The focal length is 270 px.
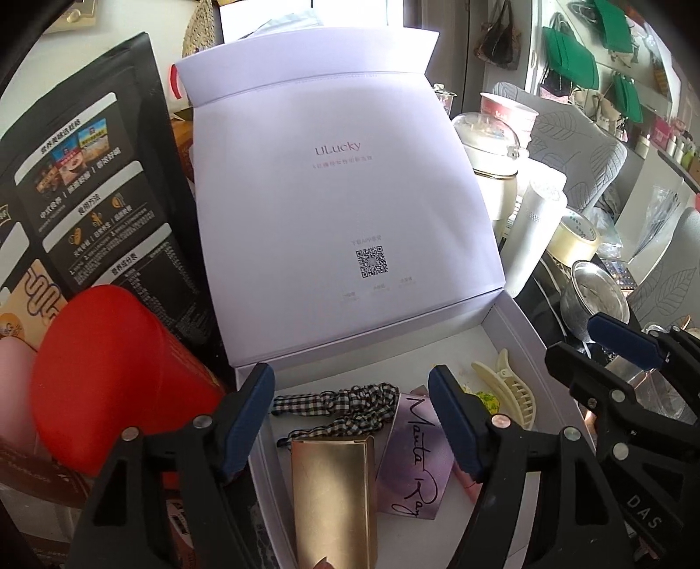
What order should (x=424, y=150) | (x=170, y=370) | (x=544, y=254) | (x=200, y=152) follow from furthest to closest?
(x=544, y=254) → (x=424, y=150) → (x=200, y=152) → (x=170, y=370)

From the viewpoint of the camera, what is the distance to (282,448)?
17.8 cm

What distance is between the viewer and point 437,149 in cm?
18.9

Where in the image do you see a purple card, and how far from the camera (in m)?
(415,464), 0.149 m

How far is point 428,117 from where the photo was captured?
189mm

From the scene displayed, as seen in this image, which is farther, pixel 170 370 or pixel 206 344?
pixel 206 344

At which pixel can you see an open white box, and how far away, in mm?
(516, 333), 193 mm

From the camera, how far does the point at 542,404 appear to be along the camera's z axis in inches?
6.54

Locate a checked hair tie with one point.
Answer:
(337,401)

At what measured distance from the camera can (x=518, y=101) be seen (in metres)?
0.450

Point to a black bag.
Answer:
(83,197)

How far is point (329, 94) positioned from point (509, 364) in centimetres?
27.9

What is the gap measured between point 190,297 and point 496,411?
251 mm

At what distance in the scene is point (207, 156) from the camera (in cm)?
16.4

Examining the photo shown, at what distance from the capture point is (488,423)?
0.071 meters

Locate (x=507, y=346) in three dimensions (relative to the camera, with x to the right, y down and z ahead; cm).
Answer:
(14.0, 4.4, 20.5)

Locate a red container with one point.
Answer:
(105, 372)

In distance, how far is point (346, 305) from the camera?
6.95 inches

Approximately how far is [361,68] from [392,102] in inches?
1.86

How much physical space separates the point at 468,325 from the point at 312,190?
0.583 feet

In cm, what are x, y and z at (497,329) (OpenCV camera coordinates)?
(13.4, 3.0, 21.6)

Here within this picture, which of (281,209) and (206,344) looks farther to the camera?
(206,344)

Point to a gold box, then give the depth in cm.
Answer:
(335,495), 11.9 cm
